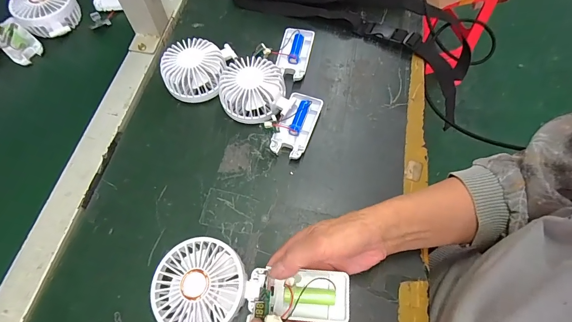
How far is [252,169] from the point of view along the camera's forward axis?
389 millimetres

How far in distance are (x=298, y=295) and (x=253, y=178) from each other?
147 millimetres

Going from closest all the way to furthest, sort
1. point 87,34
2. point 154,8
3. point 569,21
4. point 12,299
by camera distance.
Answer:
1. point 12,299
2. point 154,8
3. point 87,34
4. point 569,21

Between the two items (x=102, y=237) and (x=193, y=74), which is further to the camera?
(x=193, y=74)

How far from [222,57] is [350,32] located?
206mm

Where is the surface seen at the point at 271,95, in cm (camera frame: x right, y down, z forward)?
(-1.8, -8.3, 39.4)

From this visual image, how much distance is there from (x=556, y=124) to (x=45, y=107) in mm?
649

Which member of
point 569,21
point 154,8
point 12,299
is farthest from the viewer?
point 569,21

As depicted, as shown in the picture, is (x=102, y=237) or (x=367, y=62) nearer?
(x=102, y=237)

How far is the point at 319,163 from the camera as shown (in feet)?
1.284

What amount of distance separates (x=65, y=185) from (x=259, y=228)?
0.777 ft

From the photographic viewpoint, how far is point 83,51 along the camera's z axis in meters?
0.490

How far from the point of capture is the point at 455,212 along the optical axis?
0.973 ft

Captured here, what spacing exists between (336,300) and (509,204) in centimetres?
19.0

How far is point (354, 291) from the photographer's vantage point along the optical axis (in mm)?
325

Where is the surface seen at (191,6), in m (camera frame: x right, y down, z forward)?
(-0.158, -0.258, 0.516)

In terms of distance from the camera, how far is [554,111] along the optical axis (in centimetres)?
125.7

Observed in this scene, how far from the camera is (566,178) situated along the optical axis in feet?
0.906

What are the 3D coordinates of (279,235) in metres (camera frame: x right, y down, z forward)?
(-0.007, 0.085, 0.353)

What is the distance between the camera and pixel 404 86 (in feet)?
1.437

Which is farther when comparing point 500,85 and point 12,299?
point 500,85

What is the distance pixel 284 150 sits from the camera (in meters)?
0.400

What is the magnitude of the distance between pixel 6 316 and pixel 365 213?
371 millimetres
